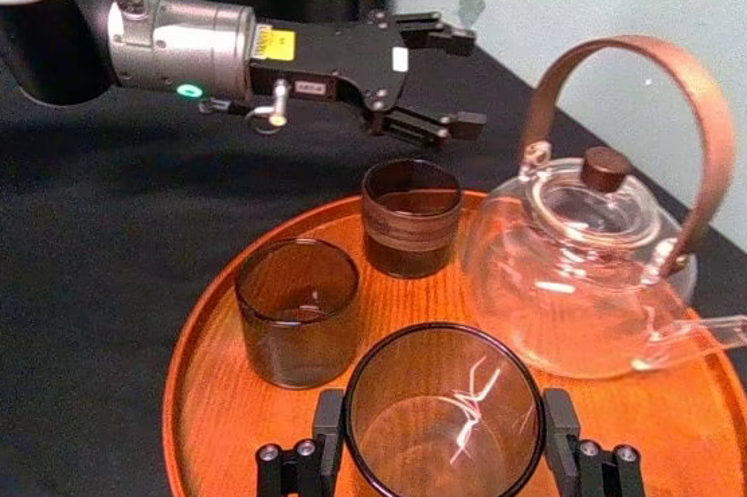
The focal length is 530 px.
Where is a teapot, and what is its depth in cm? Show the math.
Pixel: (578, 267)
Edges: (578, 47), (620, 373)
Size in the image = √((620 − 578)² + (373 − 47)²) = 329 px
Actual size ≈ 18.3 cm
Distance = focal length × actual size / size in the image = 530 × 18.3 / 329 = 29.5 cm
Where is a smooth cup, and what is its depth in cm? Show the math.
Pixel: (297, 284)
Edges: (296, 239), (296, 387)
Size in the image = 387 − 239 = 148 px
Actual size ≈ 8.4 cm
Distance = focal length × actual size / size in the image = 530 × 8.4 / 148 = 30.1 cm
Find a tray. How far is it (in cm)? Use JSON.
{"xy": [685, 415], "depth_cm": 30.8}
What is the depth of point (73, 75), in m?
0.31
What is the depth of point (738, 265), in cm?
43.0
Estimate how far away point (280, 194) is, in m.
0.45
